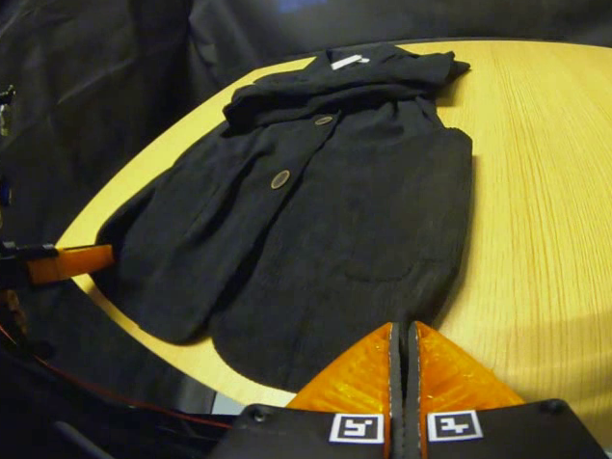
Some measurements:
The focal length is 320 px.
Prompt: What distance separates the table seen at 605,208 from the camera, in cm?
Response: 15.5 cm

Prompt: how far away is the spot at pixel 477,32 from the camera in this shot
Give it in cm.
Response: 62.2 cm

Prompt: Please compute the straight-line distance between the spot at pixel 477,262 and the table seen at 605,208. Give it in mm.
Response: 119 mm

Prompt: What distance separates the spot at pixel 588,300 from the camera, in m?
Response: 0.124 m

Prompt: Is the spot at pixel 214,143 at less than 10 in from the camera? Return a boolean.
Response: False

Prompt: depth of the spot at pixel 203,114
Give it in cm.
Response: 62.2 cm

